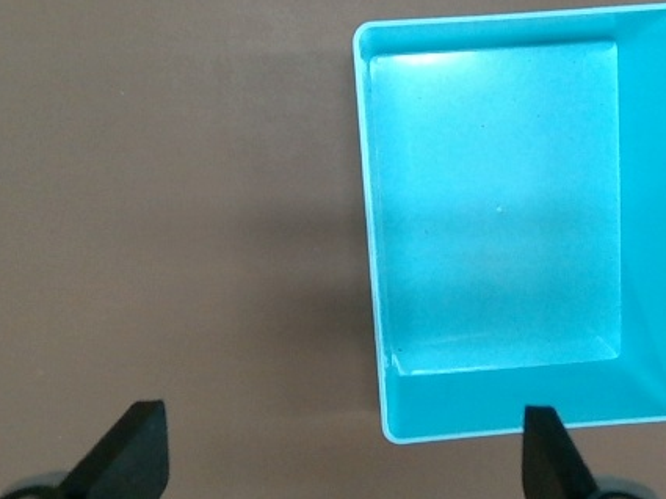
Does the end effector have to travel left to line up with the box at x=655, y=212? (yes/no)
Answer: No.
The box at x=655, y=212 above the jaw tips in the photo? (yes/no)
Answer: Yes.
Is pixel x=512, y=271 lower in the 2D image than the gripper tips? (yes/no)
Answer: No.
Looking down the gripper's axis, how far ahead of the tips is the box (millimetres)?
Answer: 332 millimetres.
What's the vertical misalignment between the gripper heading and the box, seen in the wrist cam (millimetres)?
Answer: Up: 11 millimetres.
